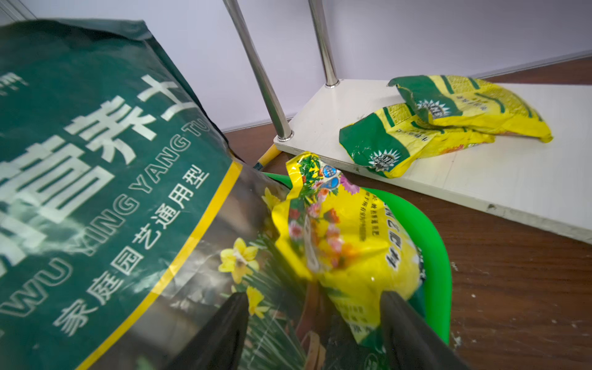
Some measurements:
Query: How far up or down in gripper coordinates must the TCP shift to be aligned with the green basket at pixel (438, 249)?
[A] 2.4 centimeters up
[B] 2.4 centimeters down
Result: B
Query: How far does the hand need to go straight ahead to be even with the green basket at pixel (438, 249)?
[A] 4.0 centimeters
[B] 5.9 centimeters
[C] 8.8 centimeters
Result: B
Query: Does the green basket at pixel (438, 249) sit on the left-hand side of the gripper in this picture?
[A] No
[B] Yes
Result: A
